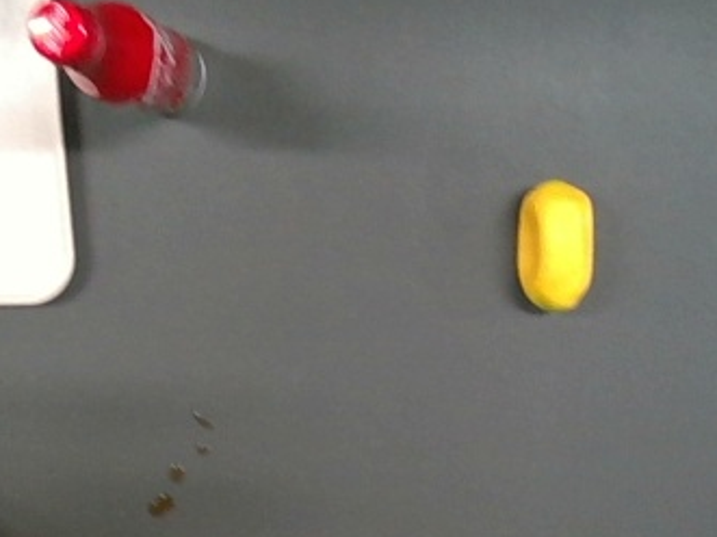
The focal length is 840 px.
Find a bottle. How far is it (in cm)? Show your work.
Pixel: (120, 57)
Endpoints: (91, 93), (140, 11)
Size in pixels = √((140 − 91)² + (93 − 11)²) = 96 px
True size ≈ 5.0 cm
Depth = focal length × true size ÷ size in pixels = 840 × 5.0 ÷ 96 = 43.8 cm
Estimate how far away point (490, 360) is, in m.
0.58
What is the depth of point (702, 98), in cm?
53.2
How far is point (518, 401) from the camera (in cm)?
58.4
